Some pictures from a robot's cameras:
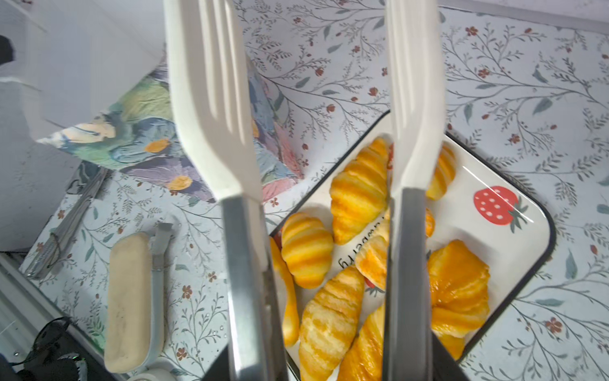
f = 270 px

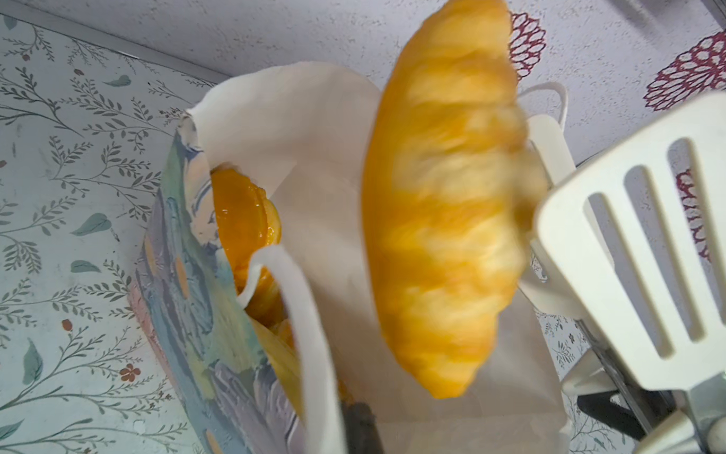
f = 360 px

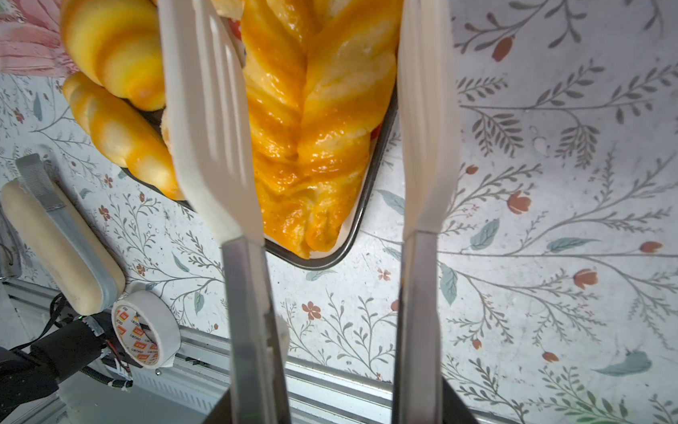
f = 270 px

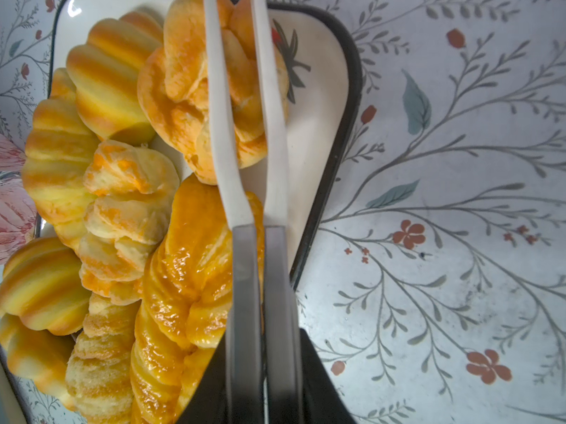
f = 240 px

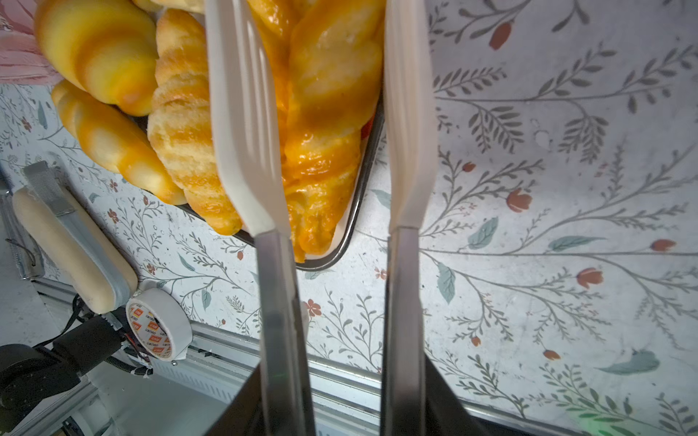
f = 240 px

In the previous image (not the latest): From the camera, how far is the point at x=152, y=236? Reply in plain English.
The point at x=152, y=236 lies at roughly 0.161 m from the camera.
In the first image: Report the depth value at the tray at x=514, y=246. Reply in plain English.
The distance between the lens and the tray at x=514, y=246 is 0.315 m.
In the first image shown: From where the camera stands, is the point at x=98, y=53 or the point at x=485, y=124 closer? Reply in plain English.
When the point at x=98, y=53 and the point at x=485, y=124 are compared by distance to the camera, the closer is the point at x=98, y=53.
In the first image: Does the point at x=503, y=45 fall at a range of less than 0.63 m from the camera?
yes
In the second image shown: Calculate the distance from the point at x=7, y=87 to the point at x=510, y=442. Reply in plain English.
The real-world distance between the point at x=7, y=87 and the point at x=510, y=442 is approximately 0.504 m.
